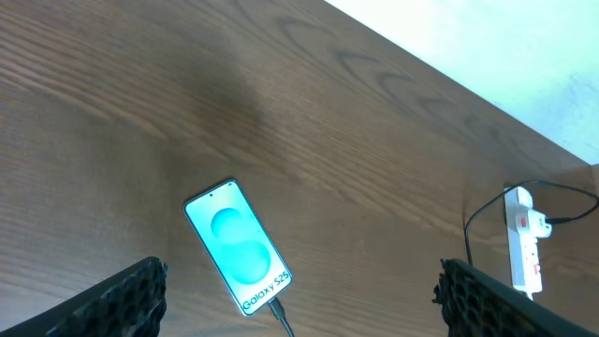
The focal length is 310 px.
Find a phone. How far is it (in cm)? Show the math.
Location: (250, 265)
Edges: (206, 191), (270, 299)
Size in the image = √((270 − 206)² + (299 − 191)²) = 126 px
Physical size ≈ 14.5 cm
Distance = focal length × physical size ÷ size in the image = 310 × 14.5 ÷ 126 = 35.7 cm
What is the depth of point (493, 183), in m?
0.638
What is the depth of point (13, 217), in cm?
27.3
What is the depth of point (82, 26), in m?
0.343
